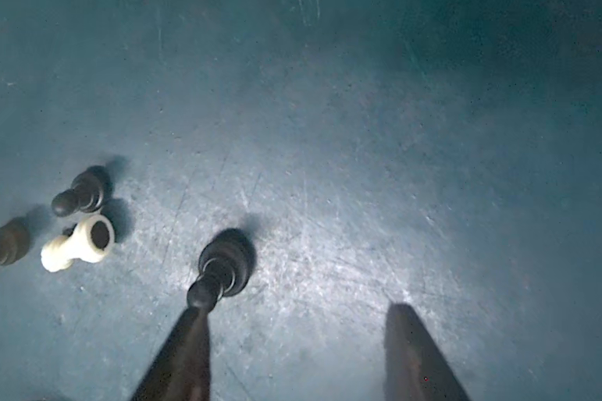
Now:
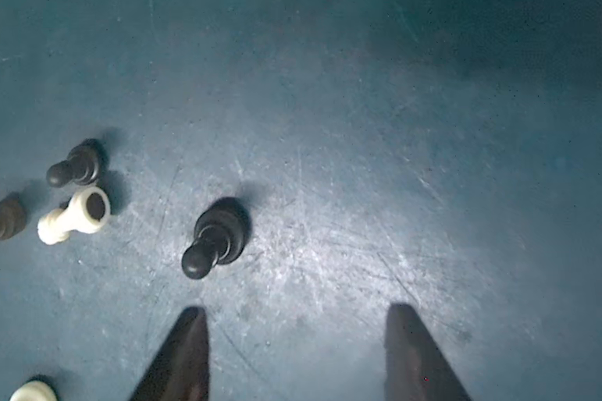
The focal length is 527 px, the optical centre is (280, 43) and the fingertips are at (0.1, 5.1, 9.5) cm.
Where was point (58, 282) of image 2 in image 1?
[59, 308]
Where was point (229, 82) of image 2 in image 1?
[237, 113]
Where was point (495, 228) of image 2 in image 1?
[500, 268]
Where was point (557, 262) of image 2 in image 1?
[561, 303]
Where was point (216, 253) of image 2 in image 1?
[221, 287]
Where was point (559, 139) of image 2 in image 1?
[565, 181]
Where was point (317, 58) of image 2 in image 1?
[324, 93]
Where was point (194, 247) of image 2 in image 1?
[199, 282]
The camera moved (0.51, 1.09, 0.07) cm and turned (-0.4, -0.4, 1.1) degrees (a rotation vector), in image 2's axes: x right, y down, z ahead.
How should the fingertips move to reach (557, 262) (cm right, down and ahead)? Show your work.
Match in image 1: (561, 303)
Lens distortion: small, but non-square pixels can throw off triangulation
Estimated depth ≈ 18.9 cm
Right of the camera ≈ 10.0 cm
Down from the camera ≈ 7.4 cm
Offset = (right, down, depth) - fingertips = (10.0, 7.4, 18.9) - (0.1, 5.1, 9.5) = (9.9, 2.3, 9.4) cm
Between the fingers? no
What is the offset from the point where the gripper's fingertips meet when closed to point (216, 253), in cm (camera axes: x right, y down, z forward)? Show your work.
Match in image 1: (221, 287)
Lens distortion: small, but non-square pixels can throw off triangulation
Estimated depth ≈ 19.6 cm
Right of the camera ≈ -2.4 cm
Down from the camera ≈ 7.3 cm
Offset = (right, down, depth) - fingertips = (-2.4, 7.3, 19.6) - (0.1, 5.1, 9.5) = (-2.5, 2.2, 10.1) cm
Between the fingers? no
